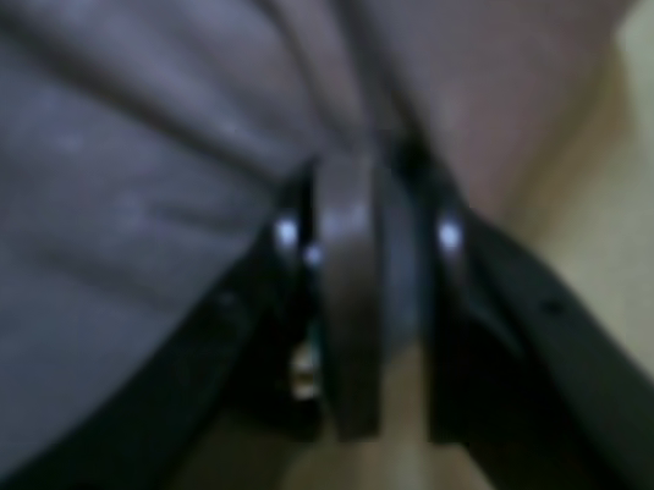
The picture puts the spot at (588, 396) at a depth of 2.5 inches.
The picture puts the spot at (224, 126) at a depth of 5.3 inches.
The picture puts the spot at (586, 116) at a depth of 5.4 inches.
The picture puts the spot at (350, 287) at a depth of 3.7 inches.
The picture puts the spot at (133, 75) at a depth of 5.5 inches.
